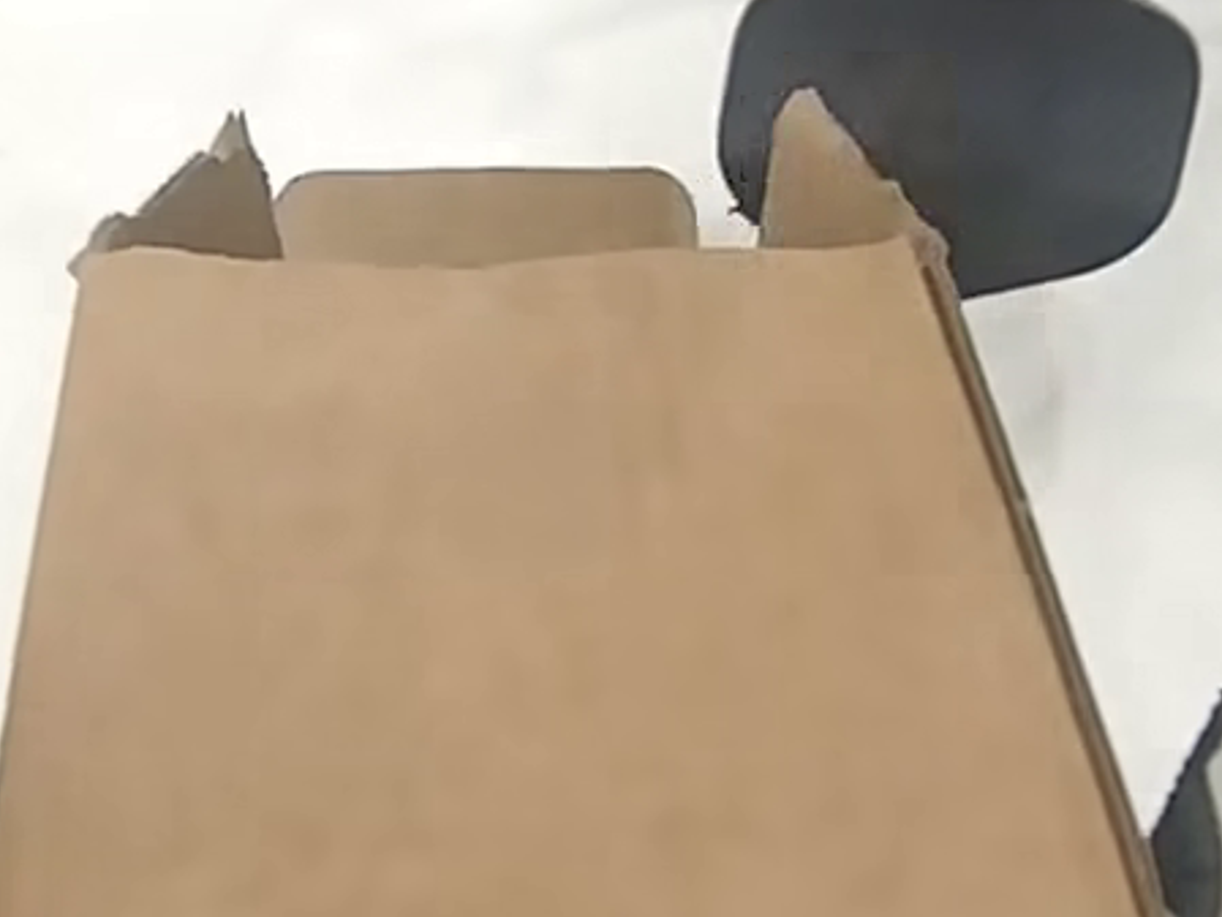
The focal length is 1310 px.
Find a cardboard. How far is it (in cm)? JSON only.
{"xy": [556, 771], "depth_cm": 9.3}
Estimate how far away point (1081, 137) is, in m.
0.161
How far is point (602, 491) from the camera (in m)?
0.106
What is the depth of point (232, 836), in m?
0.090
